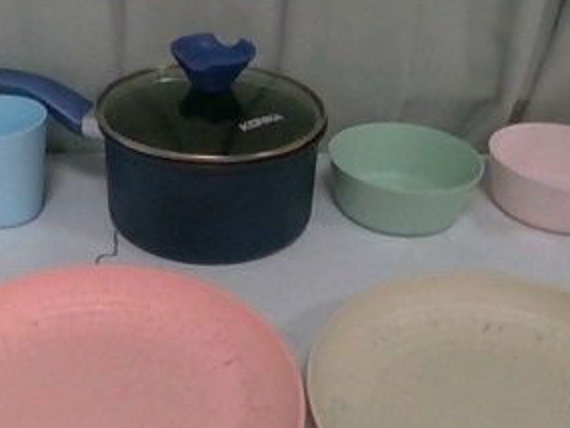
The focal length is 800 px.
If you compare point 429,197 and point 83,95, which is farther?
point 83,95

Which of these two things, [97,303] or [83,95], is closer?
[97,303]

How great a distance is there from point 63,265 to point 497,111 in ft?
1.306

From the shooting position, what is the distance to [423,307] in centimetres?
52.7

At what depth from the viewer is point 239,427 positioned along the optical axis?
43.6 cm

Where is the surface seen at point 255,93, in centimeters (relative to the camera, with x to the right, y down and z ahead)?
(-2.3, -9.0, 59.5)

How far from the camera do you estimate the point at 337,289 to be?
1.858 ft

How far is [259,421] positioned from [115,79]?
334 millimetres

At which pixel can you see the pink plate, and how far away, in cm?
[103, 417], 43.4 cm

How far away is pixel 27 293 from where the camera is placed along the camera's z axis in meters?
0.491

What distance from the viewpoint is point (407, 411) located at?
1.505 feet

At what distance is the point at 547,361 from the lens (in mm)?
505

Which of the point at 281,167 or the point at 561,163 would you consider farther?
the point at 561,163

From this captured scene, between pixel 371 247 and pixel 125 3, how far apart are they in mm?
266

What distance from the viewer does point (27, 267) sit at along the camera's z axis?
555 mm

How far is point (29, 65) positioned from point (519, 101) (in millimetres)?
419

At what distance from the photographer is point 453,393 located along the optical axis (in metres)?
0.475

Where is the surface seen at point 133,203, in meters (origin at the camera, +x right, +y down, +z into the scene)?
(-0.109, -0.008, 0.564)
